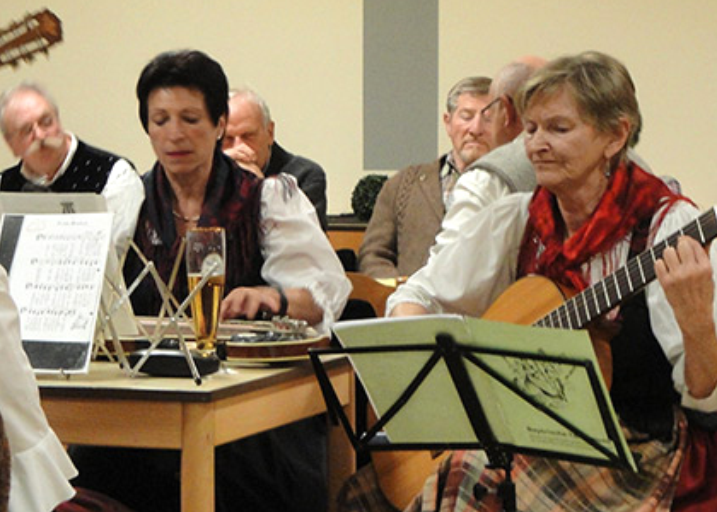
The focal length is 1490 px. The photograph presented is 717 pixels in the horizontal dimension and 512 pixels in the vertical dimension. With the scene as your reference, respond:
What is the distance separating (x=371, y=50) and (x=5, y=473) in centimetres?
565

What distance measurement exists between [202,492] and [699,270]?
0.92 m

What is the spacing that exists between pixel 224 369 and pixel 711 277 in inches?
33.4

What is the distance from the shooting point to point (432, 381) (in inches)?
90.8

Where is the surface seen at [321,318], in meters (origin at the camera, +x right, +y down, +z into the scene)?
(-0.09, 0.14, 3.46)

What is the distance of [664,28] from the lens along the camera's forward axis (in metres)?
6.83

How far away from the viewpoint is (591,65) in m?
2.89

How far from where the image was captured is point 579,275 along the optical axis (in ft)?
9.41

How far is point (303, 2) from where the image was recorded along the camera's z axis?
749 centimetres

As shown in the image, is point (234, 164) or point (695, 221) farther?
point (234, 164)

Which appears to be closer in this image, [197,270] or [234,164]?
[197,270]

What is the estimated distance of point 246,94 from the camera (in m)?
5.58

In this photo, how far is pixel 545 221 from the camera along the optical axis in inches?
117

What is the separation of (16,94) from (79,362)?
10.0 feet

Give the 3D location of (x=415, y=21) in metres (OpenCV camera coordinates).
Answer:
(0.27, -1.13, 7.26)

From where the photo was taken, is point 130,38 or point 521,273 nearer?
point 521,273

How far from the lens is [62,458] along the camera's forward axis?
6.93ft

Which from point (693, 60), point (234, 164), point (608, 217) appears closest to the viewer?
point (608, 217)

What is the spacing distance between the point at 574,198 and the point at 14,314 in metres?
1.29

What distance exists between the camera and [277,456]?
3197 mm

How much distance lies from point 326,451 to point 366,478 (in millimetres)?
377

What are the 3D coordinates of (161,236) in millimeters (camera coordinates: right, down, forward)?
(-458, -46, 3439)

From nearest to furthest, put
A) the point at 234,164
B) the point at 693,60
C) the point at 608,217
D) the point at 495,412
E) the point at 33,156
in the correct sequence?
the point at 495,412
the point at 608,217
the point at 234,164
the point at 33,156
the point at 693,60
